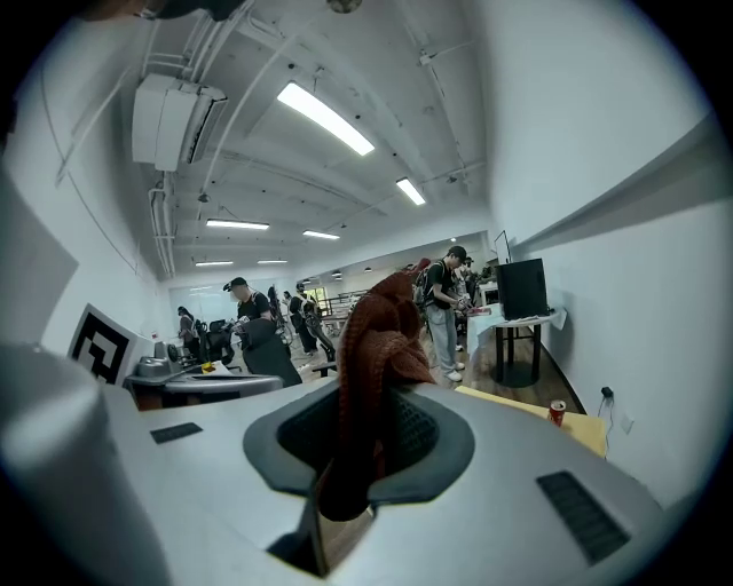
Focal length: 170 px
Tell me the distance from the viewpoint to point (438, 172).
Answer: About 3.03 meters
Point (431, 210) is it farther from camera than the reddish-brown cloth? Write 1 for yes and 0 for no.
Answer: 1
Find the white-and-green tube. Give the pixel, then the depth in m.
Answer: I can't tell, because I don't see any white-and-green tube.
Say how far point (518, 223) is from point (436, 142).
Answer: About 1.80 meters
